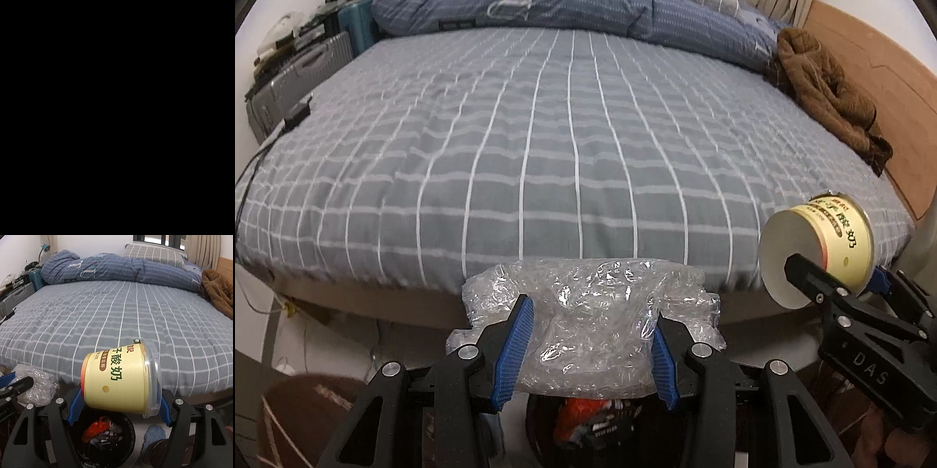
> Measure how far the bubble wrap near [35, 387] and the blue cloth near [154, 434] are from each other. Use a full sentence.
The distance separating the bubble wrap near [35, 387] and the blue cloth near [154, 434] is roughly 61.5 cm.
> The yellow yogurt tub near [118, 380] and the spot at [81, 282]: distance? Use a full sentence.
The distance separating the yellow yogurt tub near [118, 380] and the spot at [81, 282] is roughly 101.7 cm.
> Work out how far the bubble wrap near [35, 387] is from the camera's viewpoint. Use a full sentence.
The bubble wrap near [35, 387] lies at roughly 13.0 cm from the camera.
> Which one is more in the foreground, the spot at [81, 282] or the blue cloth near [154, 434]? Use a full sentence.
Checking the spot at [81, 282] against the blue cloth near [154, 434], the one with less depth is the blue cloth near [154, 434].
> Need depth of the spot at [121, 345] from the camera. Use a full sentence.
The depth of the spot at [121, 345] is 24.6 cm.
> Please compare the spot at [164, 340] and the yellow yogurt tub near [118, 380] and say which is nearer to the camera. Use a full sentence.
Looking at the spot at [164, 340] and the yellow yogurt tub near [118, 380], the camera sits closer to the yellow yogurt tub near [118, 380].
